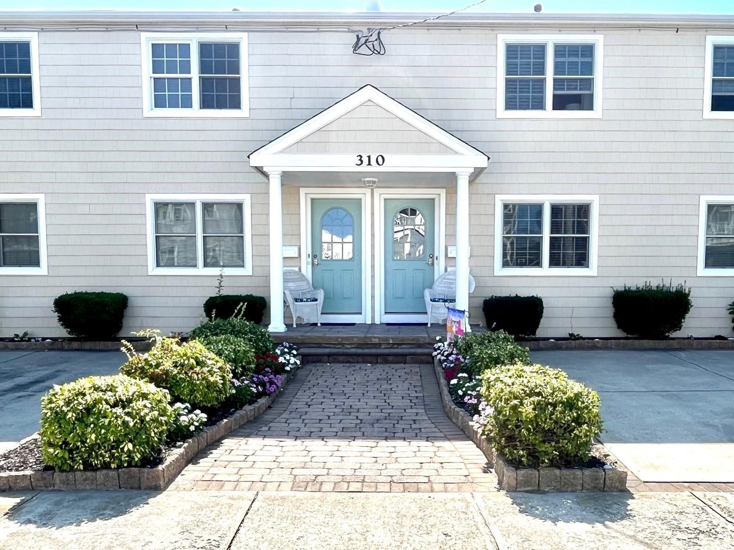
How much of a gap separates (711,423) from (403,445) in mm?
2959

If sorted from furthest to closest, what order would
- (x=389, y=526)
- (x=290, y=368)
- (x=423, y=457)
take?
(x=290, y=368), (x=423, y=457), (x=389, y=526)

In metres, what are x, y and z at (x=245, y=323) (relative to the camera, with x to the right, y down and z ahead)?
(-1.51, 0.60, 6.64)

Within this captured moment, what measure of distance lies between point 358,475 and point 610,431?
243 centimetres

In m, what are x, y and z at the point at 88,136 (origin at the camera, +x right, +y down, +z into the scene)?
(-4.57, -2.27, 8.79)

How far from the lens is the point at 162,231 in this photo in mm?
9007

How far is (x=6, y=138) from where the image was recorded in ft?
28.9

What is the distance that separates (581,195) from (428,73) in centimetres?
323

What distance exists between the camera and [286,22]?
28.0ft

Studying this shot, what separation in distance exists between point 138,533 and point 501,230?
7.09 metres

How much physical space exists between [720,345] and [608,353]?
2021 mm

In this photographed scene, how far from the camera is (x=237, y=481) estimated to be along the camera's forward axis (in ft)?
12.6

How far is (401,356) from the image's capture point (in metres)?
7.49

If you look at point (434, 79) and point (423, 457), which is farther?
point (434, 79)

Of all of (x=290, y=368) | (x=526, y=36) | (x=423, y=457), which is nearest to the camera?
(x=423, y=457)

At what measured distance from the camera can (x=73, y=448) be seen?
12.3 feet

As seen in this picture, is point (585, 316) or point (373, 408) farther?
point (585, 316)

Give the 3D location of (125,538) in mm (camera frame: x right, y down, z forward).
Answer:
(-1384, 1516, 3075)

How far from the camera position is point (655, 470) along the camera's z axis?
391 cm

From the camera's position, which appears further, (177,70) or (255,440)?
(177,70)

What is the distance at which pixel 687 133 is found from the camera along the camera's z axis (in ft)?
28.1

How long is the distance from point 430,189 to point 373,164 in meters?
1.66

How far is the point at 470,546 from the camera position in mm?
2969
